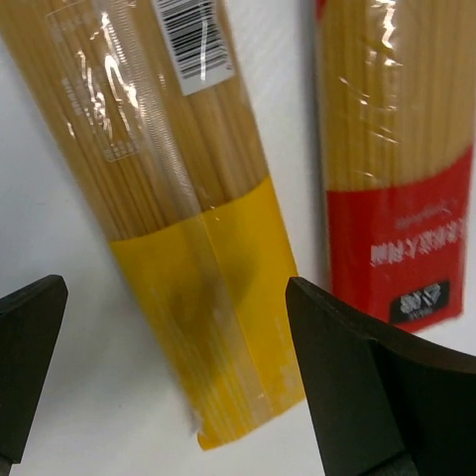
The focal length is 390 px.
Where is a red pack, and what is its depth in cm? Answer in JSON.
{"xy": [399, 169], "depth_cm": 18.0}
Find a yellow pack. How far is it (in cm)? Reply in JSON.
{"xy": [190, 198], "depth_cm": 15.8}
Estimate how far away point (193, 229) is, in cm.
16.2
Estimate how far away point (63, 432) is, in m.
0.221
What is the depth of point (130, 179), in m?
0.154
